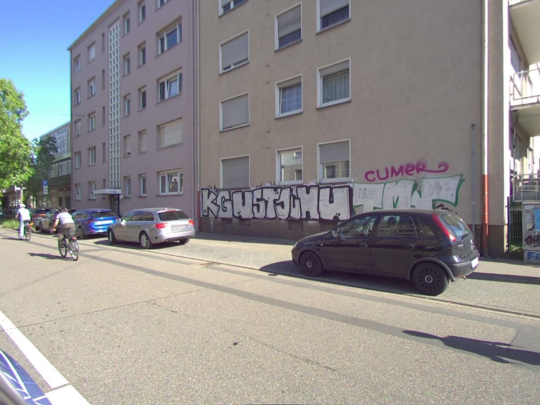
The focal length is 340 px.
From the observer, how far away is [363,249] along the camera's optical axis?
21.0 ft

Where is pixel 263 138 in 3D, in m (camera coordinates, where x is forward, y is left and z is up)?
(14.41, 0.27, 2.66)

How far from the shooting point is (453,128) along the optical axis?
9.27 metres

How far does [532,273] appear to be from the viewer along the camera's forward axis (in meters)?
6.86

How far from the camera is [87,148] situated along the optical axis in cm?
2853

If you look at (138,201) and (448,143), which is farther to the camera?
(138,201)

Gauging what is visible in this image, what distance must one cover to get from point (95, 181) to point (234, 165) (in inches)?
664

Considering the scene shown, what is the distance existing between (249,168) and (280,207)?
2509 millimetres

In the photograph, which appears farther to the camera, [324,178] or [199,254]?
[324,178]

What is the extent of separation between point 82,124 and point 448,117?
29507 mm

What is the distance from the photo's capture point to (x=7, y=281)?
726 centimetres

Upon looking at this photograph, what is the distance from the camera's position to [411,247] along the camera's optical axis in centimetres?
580

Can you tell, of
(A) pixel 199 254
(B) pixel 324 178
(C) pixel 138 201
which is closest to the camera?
(A) pixel 199 254

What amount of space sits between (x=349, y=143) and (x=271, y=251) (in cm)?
450

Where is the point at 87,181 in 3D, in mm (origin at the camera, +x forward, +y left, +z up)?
(28494, 15173, 1713)

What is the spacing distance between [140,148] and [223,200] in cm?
943

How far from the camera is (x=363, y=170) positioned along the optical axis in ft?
36.7

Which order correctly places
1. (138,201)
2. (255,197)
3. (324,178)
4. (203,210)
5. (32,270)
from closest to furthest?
(32,270) < (324,178) < (255,197) < (203,210) < (138,201)

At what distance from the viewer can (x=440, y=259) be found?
5503 millimetres

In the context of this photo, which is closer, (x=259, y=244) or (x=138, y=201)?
(x=259, y=244)

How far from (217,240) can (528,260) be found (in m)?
10.9

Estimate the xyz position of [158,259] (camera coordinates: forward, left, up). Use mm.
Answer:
(10401, 3403, -1699)

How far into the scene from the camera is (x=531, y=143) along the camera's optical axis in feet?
41.5
